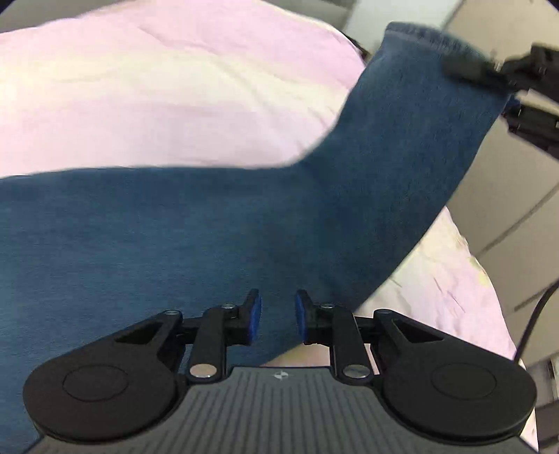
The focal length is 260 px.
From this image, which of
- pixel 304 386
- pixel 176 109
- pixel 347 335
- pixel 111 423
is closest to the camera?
pixel 111 423

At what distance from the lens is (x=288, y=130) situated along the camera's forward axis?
0.384 m

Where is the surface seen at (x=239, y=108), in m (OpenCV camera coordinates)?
(-0.065, -0.197, 0.368)

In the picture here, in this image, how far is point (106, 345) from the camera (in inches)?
2.44

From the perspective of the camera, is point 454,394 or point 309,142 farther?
point 309,142

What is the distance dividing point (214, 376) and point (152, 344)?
0.025 metres

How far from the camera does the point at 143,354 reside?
0.203 feet

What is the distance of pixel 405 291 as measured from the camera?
29.9cm

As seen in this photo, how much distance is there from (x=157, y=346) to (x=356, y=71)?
32.29 inches

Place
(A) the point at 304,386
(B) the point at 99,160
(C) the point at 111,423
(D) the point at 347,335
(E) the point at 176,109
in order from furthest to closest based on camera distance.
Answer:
(E) the point at 176,109 > (B) the point at 99,160 > (D) the point at 347,335 > (A) the point at 304,386 > (C) the point at 111,423

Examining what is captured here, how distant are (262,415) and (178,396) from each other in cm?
2.1

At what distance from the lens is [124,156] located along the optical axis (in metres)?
0.248

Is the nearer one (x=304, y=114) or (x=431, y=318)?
(x=431, y=318)

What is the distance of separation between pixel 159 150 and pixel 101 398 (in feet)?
0.939

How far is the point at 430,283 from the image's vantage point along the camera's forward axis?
0.324m

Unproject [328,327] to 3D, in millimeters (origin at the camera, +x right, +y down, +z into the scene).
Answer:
(19, 36, 96)

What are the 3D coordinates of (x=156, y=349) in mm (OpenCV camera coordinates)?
(-38, 35, 66)

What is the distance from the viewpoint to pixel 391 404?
0.046m

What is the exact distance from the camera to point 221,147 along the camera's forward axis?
0.311 metres

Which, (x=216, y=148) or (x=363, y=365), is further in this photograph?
(x=216, y=148)

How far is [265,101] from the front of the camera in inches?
15.87

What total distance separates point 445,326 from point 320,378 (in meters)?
0.332

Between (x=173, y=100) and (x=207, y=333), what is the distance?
36.3cm
